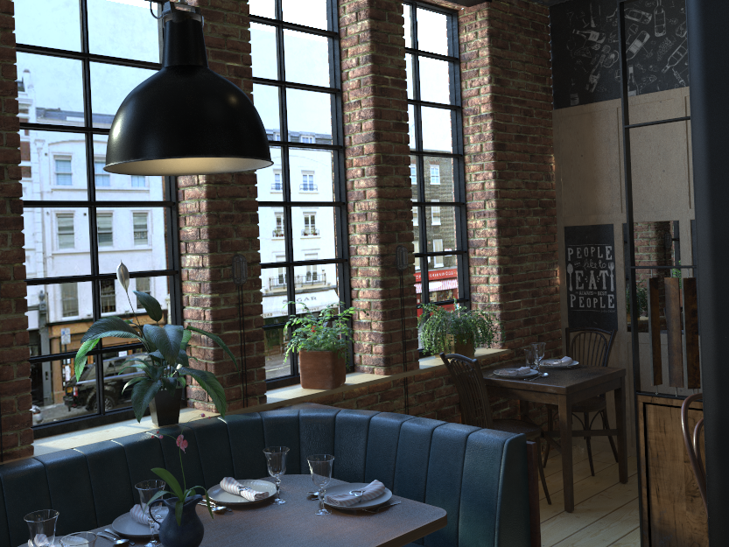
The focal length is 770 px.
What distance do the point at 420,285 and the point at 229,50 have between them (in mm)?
2193

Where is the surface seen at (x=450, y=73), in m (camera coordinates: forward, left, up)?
(5.50, -0.60, 1.41)

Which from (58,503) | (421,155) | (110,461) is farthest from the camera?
(421,155)

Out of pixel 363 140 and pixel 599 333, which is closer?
pixel 363 140

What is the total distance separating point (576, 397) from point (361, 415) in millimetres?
1654

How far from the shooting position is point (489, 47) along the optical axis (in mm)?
5348

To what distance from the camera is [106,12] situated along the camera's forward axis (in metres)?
3.51

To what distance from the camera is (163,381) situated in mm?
3276

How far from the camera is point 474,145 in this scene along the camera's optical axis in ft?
18.0

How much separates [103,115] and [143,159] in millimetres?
1584

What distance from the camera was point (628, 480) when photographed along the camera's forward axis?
518 centimetres

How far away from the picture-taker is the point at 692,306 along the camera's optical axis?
3.63 metres

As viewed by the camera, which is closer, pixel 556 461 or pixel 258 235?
pixel 258 235

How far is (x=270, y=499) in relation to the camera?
2.88 meters

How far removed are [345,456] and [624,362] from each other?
9.63ft

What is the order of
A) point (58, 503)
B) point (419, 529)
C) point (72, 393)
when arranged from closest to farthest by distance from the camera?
point (419, 529) → point (58, 503) → point (72, 393)

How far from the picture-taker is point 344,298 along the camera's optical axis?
470 cm

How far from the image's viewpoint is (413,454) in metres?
3.29

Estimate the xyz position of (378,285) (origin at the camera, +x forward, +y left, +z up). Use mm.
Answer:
(4530, -80, -71)

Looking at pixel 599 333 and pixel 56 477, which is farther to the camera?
pixel 599 333

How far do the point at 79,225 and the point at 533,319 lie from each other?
345 cm

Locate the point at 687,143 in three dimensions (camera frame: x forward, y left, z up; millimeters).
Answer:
(5315, -2124, 867)

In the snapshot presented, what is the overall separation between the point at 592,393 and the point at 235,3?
9.98 feet
